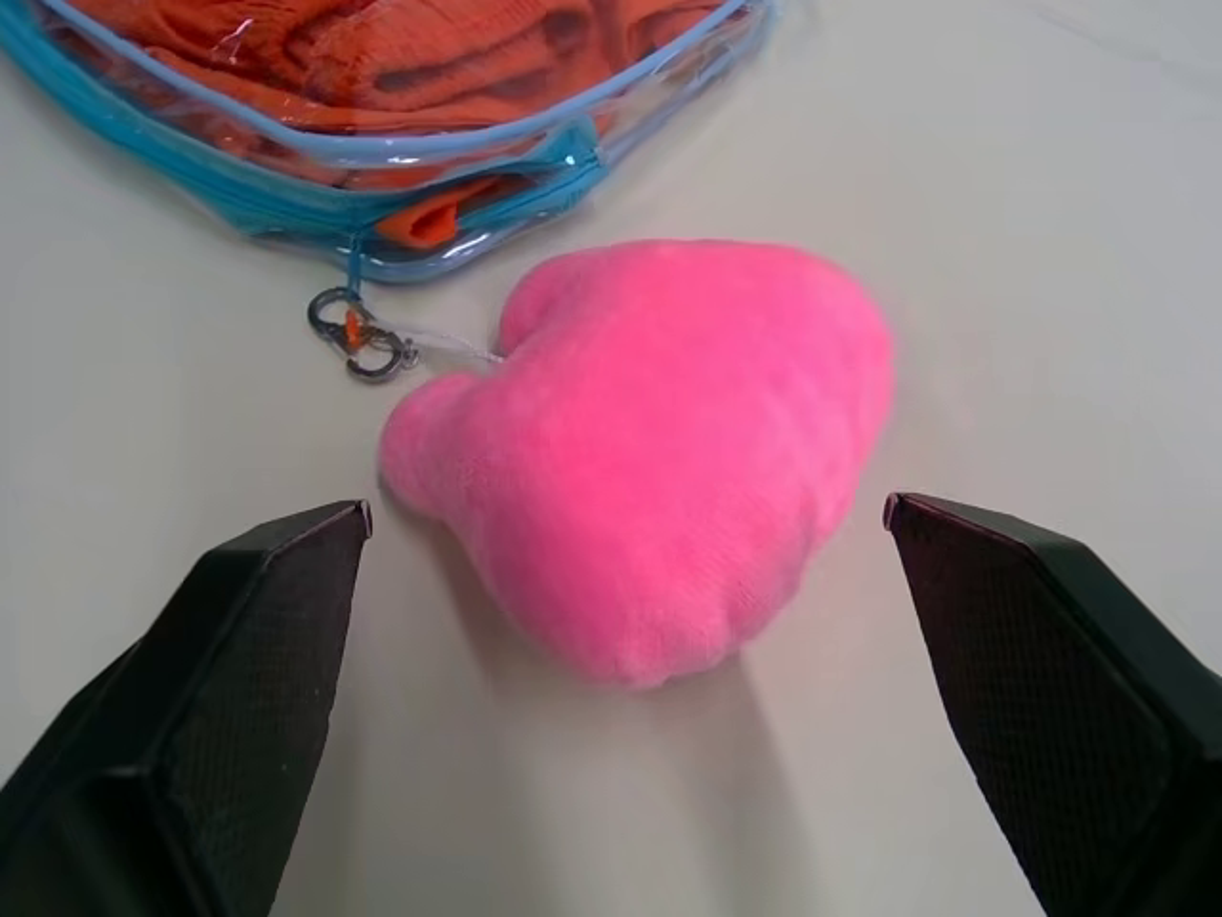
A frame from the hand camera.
> Tell me if the pink plush heart at pixel column 642, row 478 would slide into a 7 in opening without touching the sides. Yes or no?
yes
